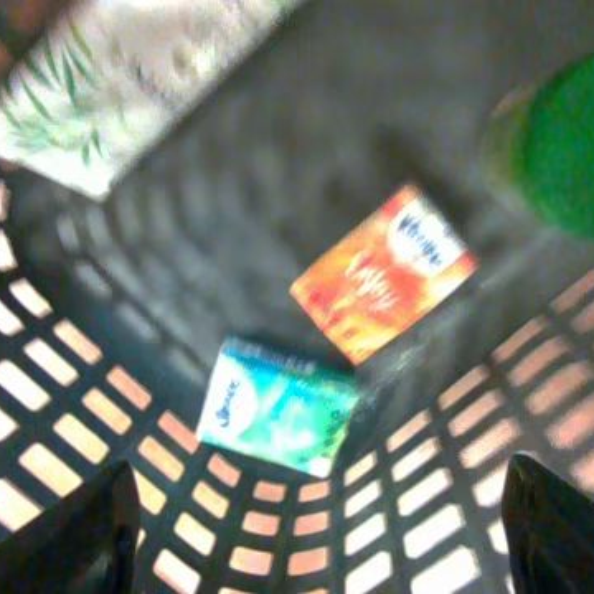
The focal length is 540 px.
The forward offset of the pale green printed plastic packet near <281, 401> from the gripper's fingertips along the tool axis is 14.8 centimetres.
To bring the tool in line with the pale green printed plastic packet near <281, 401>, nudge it left.
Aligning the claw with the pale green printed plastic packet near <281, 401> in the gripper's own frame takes 2.2 centimetres to the left and 9.3 centimetres down.
